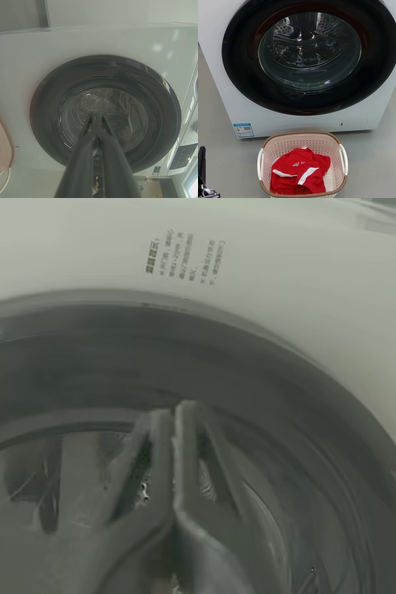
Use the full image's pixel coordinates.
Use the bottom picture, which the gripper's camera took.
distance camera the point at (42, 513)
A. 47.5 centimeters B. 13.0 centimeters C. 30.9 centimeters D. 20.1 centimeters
A.
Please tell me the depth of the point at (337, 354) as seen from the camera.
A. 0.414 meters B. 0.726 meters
A.
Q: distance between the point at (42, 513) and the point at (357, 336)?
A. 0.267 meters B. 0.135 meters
A.
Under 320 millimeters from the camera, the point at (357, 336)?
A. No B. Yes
A.
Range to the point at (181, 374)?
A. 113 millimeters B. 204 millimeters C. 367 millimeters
C.
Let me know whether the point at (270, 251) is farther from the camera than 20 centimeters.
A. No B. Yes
B.
